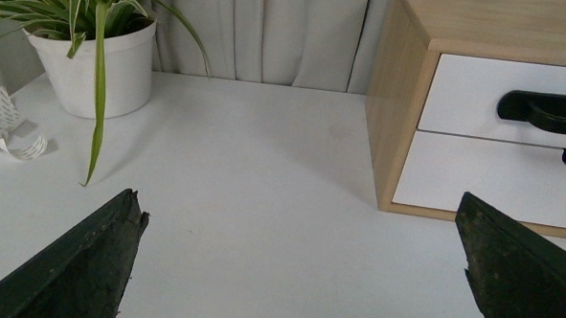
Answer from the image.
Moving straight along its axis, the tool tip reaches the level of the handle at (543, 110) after 22.2 cm.
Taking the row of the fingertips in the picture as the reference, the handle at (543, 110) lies above it.
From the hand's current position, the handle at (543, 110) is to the right.
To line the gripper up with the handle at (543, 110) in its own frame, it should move 25.2 cm to the right and 8.4 cm down.
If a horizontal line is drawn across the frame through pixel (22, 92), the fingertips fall below it.
